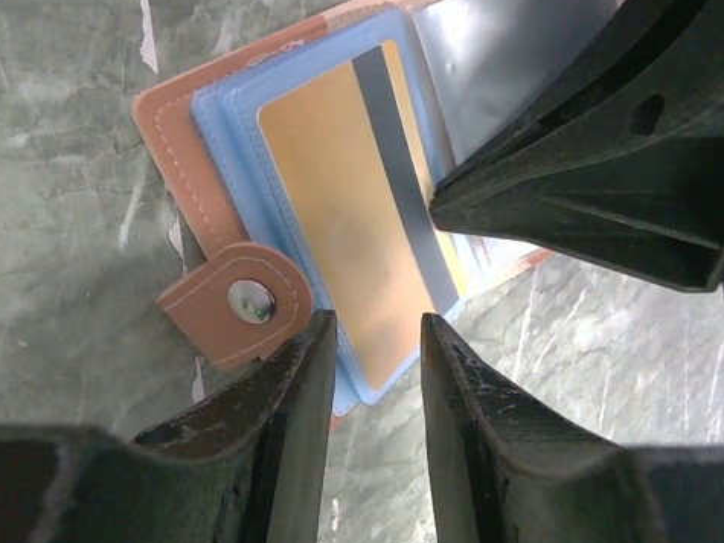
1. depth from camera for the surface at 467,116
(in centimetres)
18.4
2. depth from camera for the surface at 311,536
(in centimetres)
10.8
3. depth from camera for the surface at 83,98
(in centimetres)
12.6
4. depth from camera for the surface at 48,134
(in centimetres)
12.3
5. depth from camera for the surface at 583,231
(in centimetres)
16.7
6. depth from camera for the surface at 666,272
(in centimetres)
15.8
